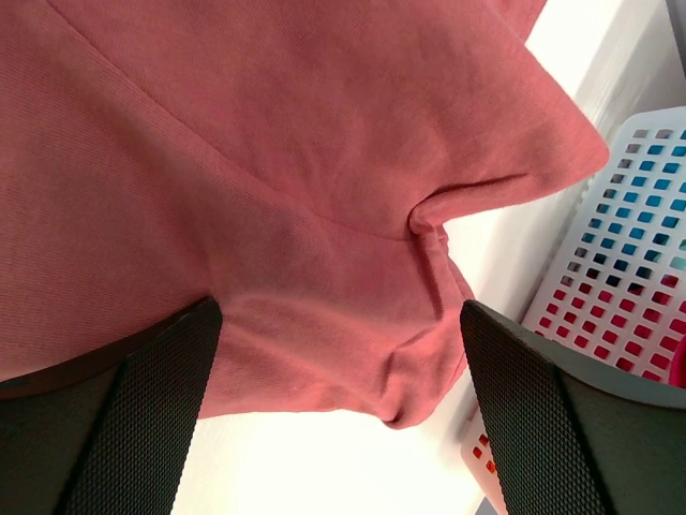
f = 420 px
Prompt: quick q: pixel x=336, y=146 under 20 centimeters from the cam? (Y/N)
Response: Y.

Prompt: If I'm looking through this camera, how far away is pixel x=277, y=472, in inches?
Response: About 8.3 inches.

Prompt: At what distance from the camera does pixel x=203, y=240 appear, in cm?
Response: About 12.8 centimeters.

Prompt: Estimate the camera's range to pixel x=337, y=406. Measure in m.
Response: About 0.197 meters.

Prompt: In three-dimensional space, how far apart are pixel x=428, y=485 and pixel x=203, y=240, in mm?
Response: About 285 millimeters.

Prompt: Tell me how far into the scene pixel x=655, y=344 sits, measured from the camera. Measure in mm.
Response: About 223 millimeters.

